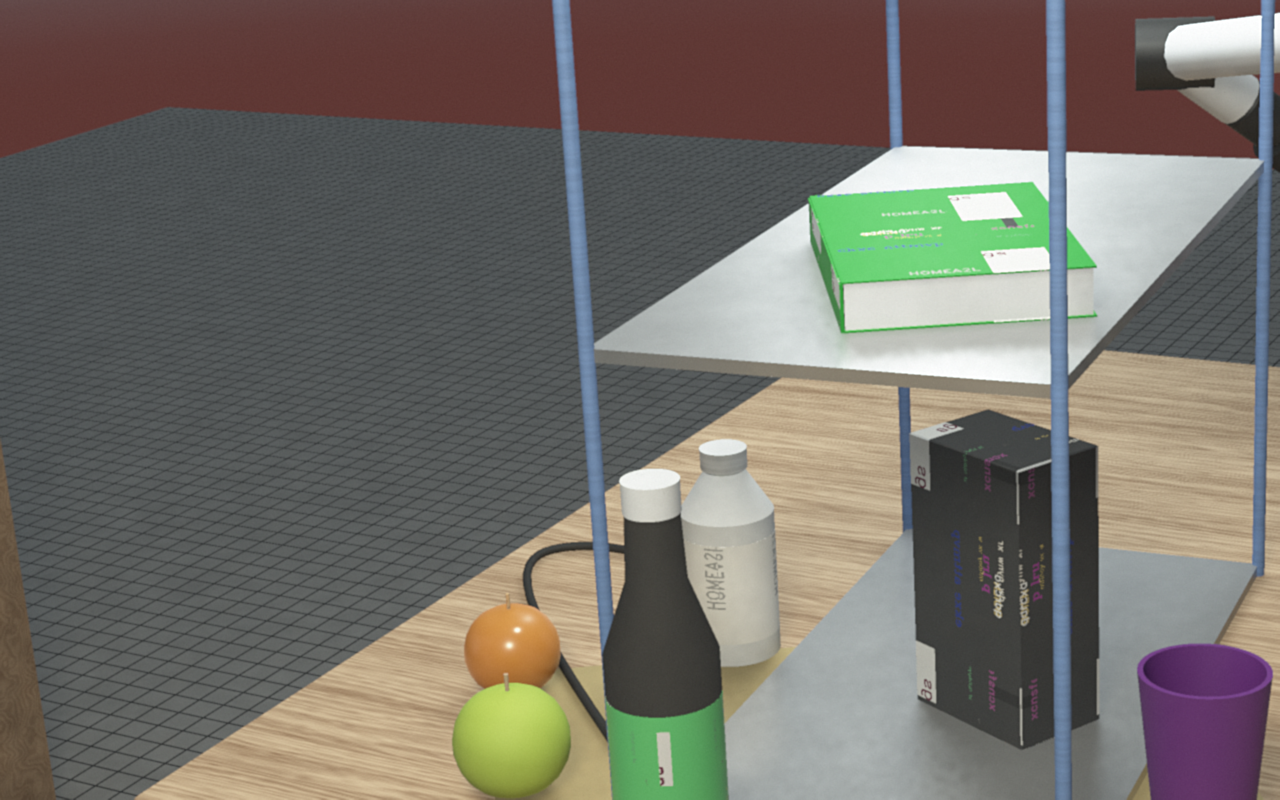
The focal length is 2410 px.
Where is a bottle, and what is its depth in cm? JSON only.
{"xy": [661, 659], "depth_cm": 119.4}
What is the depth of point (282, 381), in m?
4.65
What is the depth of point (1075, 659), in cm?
138.4
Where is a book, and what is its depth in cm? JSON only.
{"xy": [942, 257], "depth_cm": 124.9}
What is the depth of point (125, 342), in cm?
497.8
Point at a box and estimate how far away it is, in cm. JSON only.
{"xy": [1001, 575], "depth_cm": 135.6}
